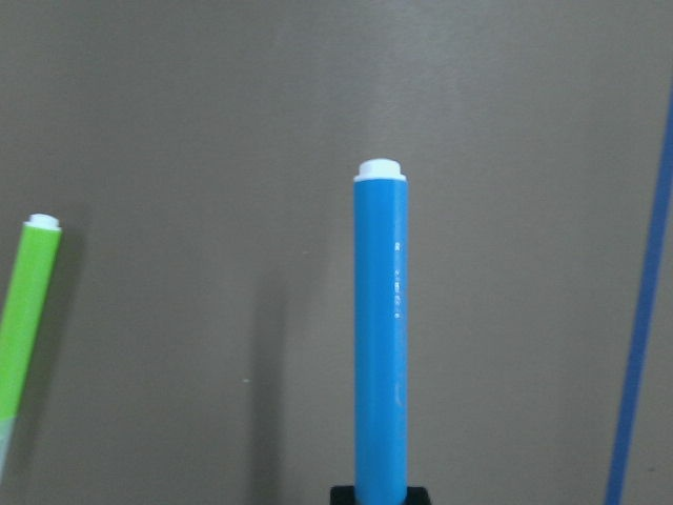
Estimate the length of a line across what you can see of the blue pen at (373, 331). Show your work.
Actual size ≈ 1.5 cm
Endpoints: (355, 331), (406, 331)
Apparent size = 406 - 355 = 51 px
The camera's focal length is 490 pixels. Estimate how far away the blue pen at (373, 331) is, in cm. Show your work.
Depth = focal length × actual size / apparent size = 490 × 1.5 / 51 = 14.4 cm
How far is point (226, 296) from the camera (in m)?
0.252
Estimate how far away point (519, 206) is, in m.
0.268
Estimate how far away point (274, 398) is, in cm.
25.5
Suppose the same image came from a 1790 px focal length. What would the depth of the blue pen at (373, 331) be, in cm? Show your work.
Depth = focal length × actual size / apparent size = 1790 × 1.5 / 51 = 52.6 cm
